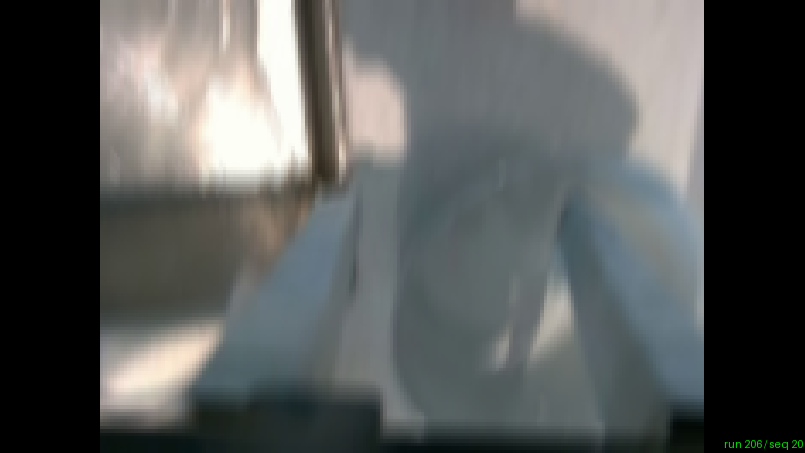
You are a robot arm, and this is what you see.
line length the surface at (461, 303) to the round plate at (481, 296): 11 millimeters.
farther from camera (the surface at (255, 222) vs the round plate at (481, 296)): The round plate at (481, 296).
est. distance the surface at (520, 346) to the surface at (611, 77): 141 millimeters.
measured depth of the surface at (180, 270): 174 millimeters.
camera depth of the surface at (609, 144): 195 millimeters.
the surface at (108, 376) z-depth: 175 millimeters.
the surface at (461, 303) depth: 202 millimeters.
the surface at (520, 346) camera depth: 211 millimeters.
